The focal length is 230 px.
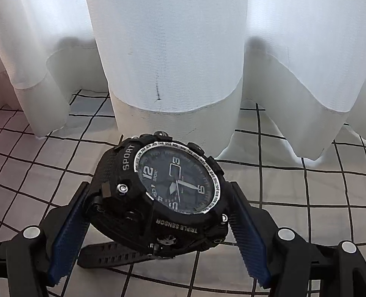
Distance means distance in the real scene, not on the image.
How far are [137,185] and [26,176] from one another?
0.710 ft

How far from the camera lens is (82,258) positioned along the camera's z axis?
17.5 cm

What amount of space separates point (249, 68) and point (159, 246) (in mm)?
227

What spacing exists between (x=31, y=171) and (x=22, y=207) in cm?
4.9

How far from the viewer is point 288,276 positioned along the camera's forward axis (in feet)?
0.191

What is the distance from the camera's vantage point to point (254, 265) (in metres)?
0.078

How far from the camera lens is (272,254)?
0.236ft

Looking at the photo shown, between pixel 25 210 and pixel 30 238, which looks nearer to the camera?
pixel 30 238

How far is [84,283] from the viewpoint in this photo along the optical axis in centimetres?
16.6

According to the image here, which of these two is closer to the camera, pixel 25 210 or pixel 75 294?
pixel 75 294

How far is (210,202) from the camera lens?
4.05 inches

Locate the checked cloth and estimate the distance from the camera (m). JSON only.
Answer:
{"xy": [347, 234], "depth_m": 0.182}

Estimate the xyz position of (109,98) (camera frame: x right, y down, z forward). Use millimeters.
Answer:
(-103, -70, 309)

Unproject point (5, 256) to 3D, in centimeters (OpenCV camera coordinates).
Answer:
(-6.0, 4.0, 5.8)

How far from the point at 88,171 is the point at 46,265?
0.187 metres

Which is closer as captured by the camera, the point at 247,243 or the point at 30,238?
the point at 30,238

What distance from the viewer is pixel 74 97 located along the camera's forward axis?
31.3cm

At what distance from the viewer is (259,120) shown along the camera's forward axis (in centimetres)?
27.8
